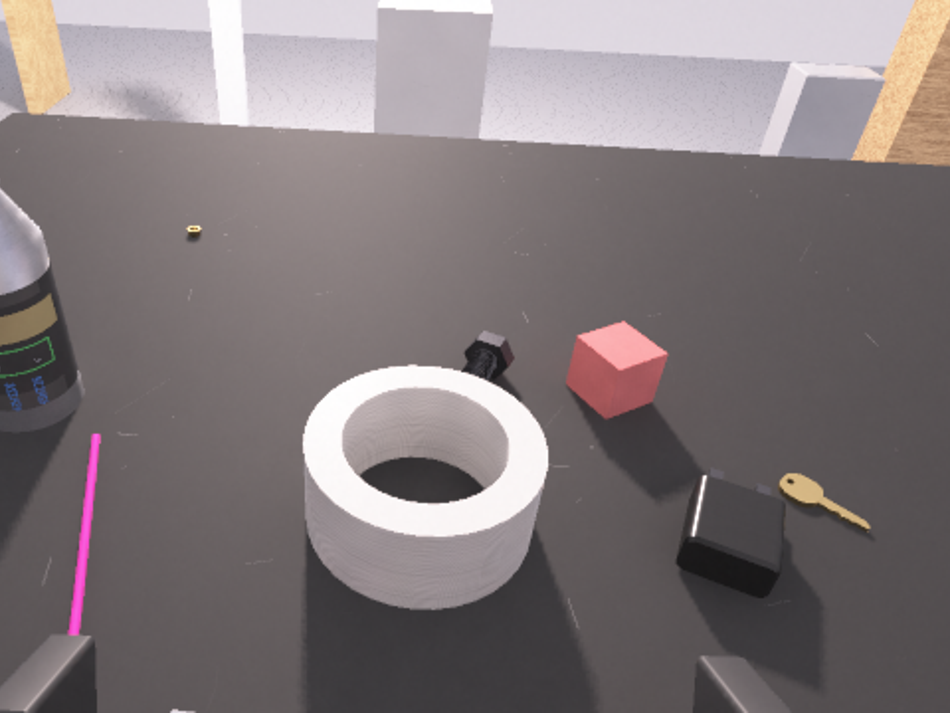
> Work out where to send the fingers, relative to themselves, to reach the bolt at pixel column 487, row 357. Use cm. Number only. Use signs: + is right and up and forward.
+5.3, +3.1, +30.6
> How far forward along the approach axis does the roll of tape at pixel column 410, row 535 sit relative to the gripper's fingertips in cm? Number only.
15.5
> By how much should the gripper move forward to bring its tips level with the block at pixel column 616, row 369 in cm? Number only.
27.6
